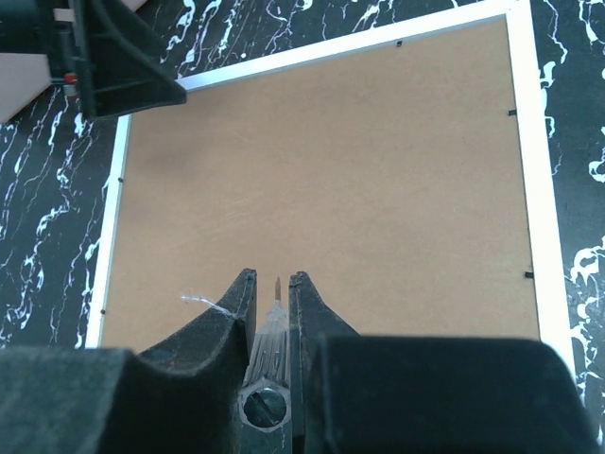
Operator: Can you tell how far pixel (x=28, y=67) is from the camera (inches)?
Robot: 21.9 inches
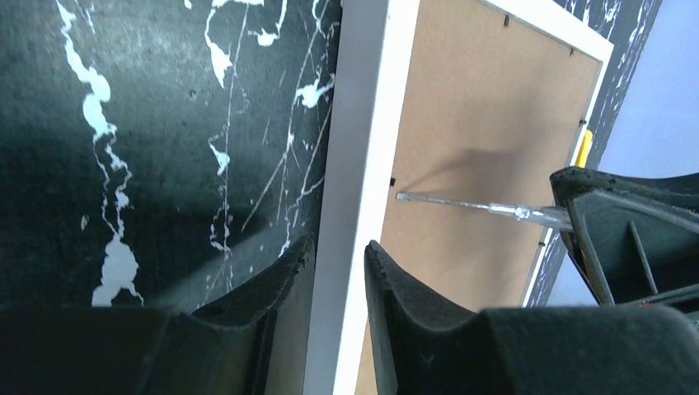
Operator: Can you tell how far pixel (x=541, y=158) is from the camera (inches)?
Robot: 13.1 inches
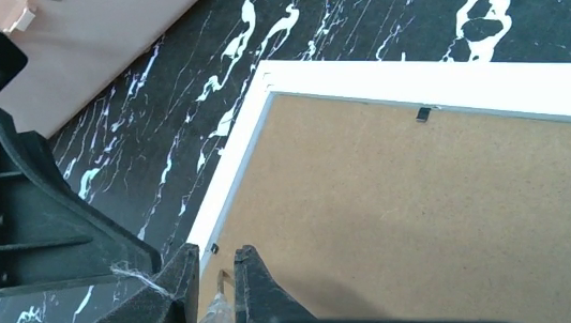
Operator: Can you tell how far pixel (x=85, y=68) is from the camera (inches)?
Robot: 16.5 inches
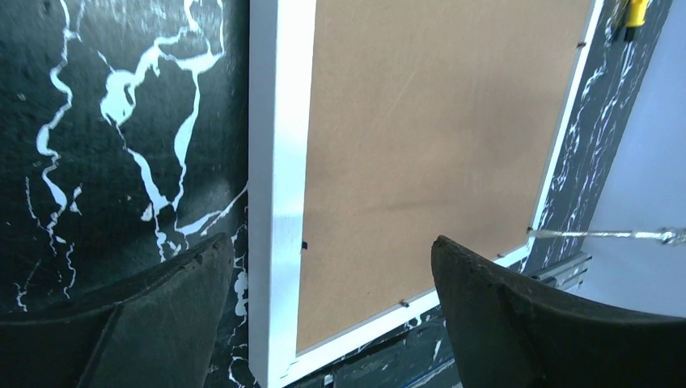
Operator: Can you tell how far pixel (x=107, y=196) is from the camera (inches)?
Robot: 5.6 inches
